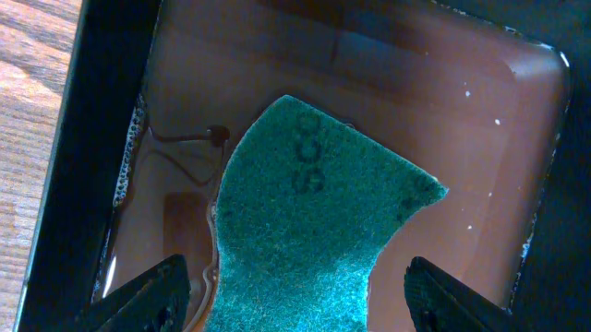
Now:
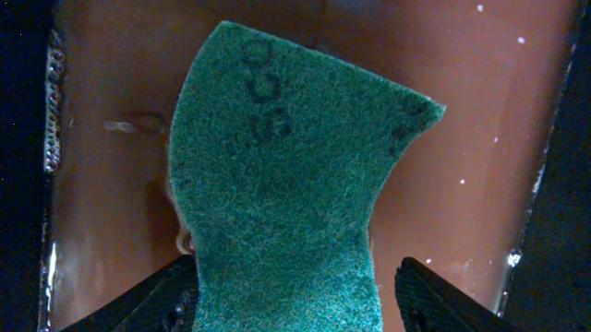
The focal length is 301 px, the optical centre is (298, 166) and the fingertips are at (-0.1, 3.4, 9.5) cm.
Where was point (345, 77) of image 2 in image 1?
[373, 153]
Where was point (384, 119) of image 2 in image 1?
[397, 191]
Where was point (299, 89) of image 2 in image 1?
[335, 157]
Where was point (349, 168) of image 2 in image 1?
[363, 225]
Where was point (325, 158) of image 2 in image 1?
[345, 214]
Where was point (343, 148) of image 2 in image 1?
[361, 208]
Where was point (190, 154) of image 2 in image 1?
[238, 191]
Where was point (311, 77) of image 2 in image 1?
[346, 149]
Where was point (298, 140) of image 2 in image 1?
[327, 196]
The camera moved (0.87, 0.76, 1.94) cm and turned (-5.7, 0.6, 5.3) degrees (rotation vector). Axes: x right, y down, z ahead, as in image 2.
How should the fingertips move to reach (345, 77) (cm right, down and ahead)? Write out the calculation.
In image 1: (373, 153)
Lens distortion: small
Without the rotation = (373, 153) rotated by (5.7, -0.6, -5.3) degrees = (368, 116)
Parallax in y = 116 − 77 = 39 px
Pixels from centre = 116 − 166 = -50 px
Depth = (focal length × move down − pixels from centre × move ahead) / parallax = (301 × 0.76 − (-50) × 1.94) / 39 = (228.76 − (-97)) / 39 = 325.76 / 39 = 8.4 cm
Right of the camera = (x − centre x) × depth / focal length = (345 − 298) × 8.4 / 301 = 1.3 cm
Down from the camera = (y − centre y) × depth / focal length = (77 − 166) × 8.4 / 301 = -2.5 cm
Offset = (right, down, depth) − fingertips = (1.3, -2.5, 8.4) − (-0.1, 3.4, 9.5) = (1.4, -5.9, -1.1) cm
Would closing now pinch that exact spot? no
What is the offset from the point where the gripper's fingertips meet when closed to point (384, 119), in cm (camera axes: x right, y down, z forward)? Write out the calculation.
In image 1: (397, 191)
Lens distortion: small
Without the rotation = (397, 191) rotated by (5.7, -0.6, -5.3) degrees = (394, 152)
Parallax in y = 152 − 119 = 33 px
Pixels from centre = 152 − 166 = -14 px
Depth = (focal length × move down − pixels from centre × move ahead) / parallax = (301 × 0.76 − (-14) × 1.94) / 33 = (228.76 − (-27.16)) / 33 = 255.92 / 33 = 7.8 cm
Right of the camera = (x − centre x) × depth / focal length = (384 − 298) × 7.8 / 301 = 2.2 cm
Down from the camera = (y − centre y) × depth / focal length = (119 − 166) × 7.8 / 301 = -1.2 cm
Offset = (right, down, depth) − fingertips = (2.2, -1.2, 7.8) − (-0.1, 3.4, 9.5) = (2.3, -4.6, -1.7) cm
Would closing now pinch that exact spot? no
